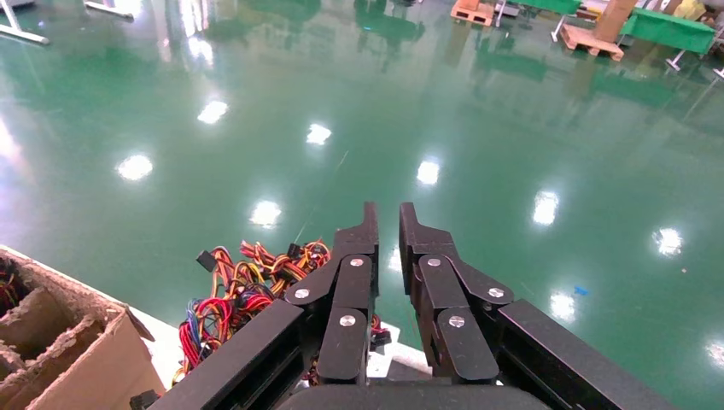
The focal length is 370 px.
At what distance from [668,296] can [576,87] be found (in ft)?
10.40

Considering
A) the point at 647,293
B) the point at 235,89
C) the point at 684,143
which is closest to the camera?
the point at 647,293

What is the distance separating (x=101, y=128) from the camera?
2366mm

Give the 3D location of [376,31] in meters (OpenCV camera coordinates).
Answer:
(0.143, -2.280, 4.752)

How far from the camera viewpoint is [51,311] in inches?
22.43

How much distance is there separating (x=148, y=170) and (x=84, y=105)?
89.0 centimetres

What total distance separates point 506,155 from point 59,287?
116.35 inches

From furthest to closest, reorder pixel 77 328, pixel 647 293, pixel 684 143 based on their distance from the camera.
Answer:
pixel 684 143
pixel 647 293
pixel 77 328

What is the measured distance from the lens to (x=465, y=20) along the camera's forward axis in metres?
5.93

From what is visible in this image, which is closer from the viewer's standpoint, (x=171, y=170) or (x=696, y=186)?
(x=171, y=170)

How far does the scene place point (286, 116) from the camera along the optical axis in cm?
284.3

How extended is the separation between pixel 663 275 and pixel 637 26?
200.34 inches

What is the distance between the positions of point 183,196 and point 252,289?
6.012 ft

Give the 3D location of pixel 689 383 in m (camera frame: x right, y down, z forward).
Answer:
(1.497, 0.806, 1.705)

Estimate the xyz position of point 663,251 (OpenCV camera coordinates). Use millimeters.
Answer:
(1950, 276, 2406)

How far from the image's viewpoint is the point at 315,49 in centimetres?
392.8

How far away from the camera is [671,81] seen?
536.3 cm

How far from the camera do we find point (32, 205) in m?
1.82

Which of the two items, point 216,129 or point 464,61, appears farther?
point 464,61

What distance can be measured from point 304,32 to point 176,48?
57.72 inches

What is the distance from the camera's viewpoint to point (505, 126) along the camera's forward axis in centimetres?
335.7

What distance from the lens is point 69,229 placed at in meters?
1.75

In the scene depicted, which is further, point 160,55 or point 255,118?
point 160,55
